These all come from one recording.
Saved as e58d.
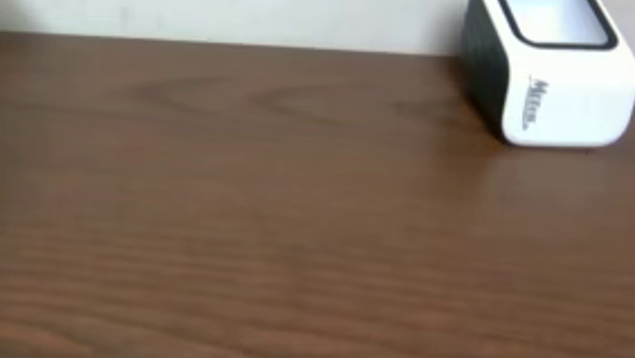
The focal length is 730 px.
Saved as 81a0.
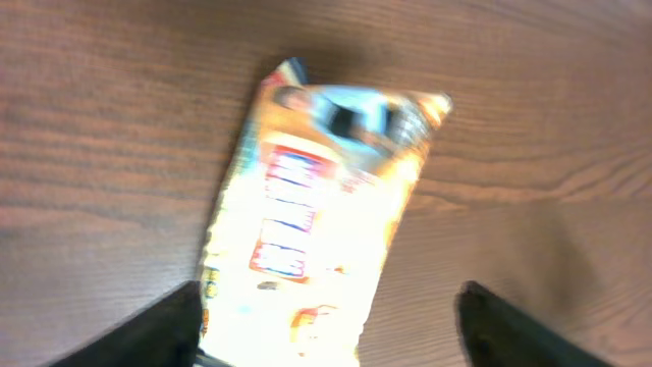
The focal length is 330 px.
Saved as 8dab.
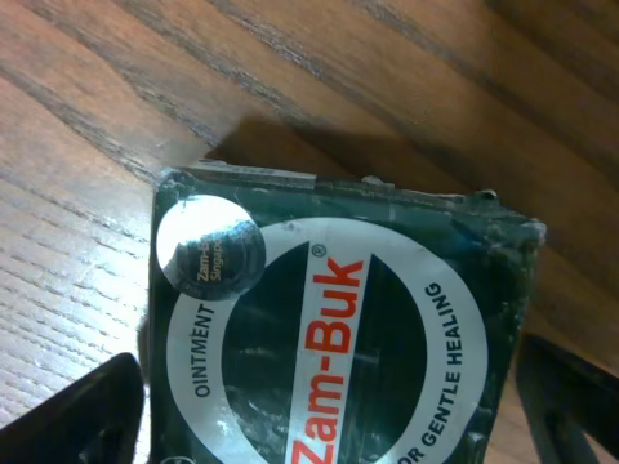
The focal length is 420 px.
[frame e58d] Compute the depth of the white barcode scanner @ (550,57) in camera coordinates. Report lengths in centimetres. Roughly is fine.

about 50 cm

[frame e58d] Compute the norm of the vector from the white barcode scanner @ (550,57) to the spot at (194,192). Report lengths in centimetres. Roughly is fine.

about 25 cm

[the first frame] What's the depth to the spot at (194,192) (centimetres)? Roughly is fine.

about 43 cm

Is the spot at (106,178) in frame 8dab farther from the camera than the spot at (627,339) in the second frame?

no

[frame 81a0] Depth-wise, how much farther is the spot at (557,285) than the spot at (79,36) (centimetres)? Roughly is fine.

about 19 cm

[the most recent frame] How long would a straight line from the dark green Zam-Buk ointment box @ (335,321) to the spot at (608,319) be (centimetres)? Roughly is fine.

about 7 cm

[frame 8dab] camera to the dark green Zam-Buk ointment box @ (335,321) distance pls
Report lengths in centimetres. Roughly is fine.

about 7 cm

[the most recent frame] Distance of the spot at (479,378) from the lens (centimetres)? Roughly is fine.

about 7 cm

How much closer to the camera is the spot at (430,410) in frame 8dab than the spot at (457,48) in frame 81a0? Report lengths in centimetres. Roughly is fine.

24 cm

